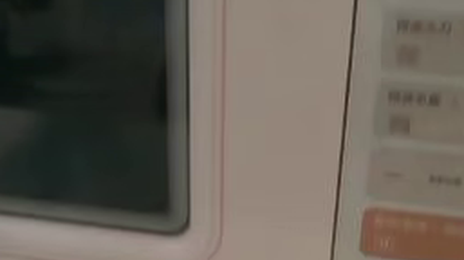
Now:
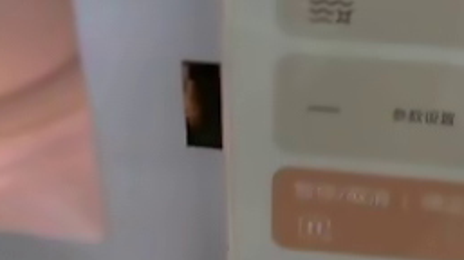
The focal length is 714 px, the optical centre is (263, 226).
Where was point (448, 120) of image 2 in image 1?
[457, 182]
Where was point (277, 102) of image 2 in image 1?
[369, 171]
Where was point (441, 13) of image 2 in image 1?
[453, 128]
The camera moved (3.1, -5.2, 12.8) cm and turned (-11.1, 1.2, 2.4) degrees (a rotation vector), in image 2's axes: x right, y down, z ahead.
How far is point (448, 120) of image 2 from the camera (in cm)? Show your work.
Same point in image 1: (457, 182)
Lens distortion: small
With the camera's turn undone = (457, 182) rotated by (11.1, -1.2, -2.4) degrees = (442, 32)
Disparity in y = 32 - 120 = -88 px
Pixels from centre = 32 - 226 = -194 px
Depth = (focal length * move down - pixels from centre * move ahead) / disparity = (714 * (-5.2) - (-194) * 12.8) / (-88) = (-3712.8 - (-2483.2)) / (-88) = -1229.6 / (-88) = 14.0 cm
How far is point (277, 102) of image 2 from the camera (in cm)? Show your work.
Same point in image 1: (369, 171)
Lens distortion: small
With the camera's turn undone = (369, 171) rotated by (11.1, -1.2, -2.4) degrees = (352, 24)
Disparity in y = 24 - 102 = -78 px
Pixels from centre = 24 - 226 = -202 px
Depth = (focal length * move down - pixels from centre * move ahead) / disparity = (714 * (-5.2) - (-202) * 12.8) / (-78) = (-3712.8 - (-2585.6)) / (-78) = -1127.2 / (-78) = 14.5 cm
